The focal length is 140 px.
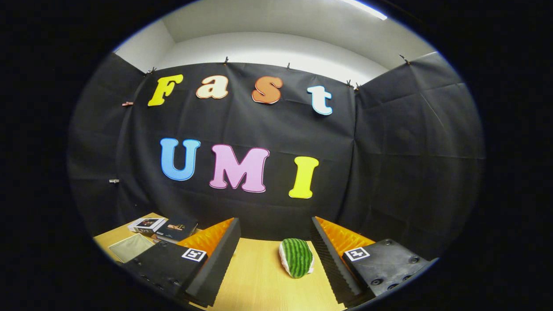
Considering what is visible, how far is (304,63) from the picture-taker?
1083 mm

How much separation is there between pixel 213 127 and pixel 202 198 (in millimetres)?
536

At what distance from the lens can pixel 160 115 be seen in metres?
0.814

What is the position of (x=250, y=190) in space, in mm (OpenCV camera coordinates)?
(-166, 249, 878)

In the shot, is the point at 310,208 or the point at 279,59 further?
the point at 279,59

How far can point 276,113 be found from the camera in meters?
0.950

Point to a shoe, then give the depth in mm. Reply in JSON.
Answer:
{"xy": [297, 256], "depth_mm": 444}

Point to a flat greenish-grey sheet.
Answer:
(130, 247)

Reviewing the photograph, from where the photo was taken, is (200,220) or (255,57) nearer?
(200,220)

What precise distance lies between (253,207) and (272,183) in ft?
0.705

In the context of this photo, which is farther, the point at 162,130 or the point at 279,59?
the point at 279,59

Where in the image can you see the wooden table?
[256,278]

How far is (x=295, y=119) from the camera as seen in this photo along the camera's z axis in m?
0.963

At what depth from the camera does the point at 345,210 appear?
90.9 cm

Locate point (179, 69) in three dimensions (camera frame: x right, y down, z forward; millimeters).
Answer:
(-896, -924, 856)

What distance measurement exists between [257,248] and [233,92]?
1153mm

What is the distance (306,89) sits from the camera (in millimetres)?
1006

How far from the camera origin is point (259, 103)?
94.3 cm

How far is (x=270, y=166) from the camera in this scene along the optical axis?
0.910 meters

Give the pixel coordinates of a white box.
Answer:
[146,224]

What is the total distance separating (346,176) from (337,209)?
0.958ft
